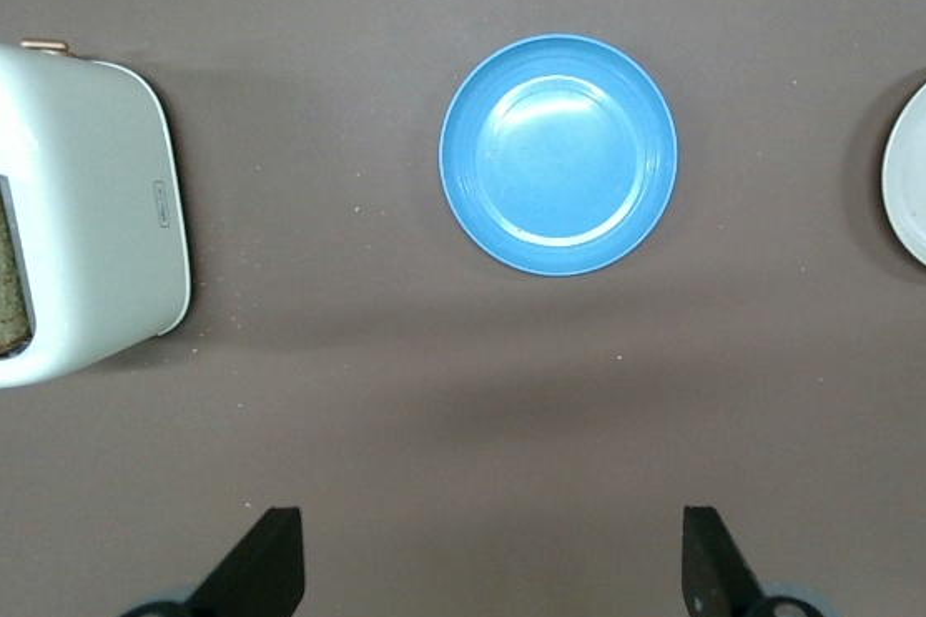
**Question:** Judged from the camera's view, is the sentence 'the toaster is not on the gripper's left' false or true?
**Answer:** false

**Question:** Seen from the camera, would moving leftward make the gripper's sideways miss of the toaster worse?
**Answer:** no

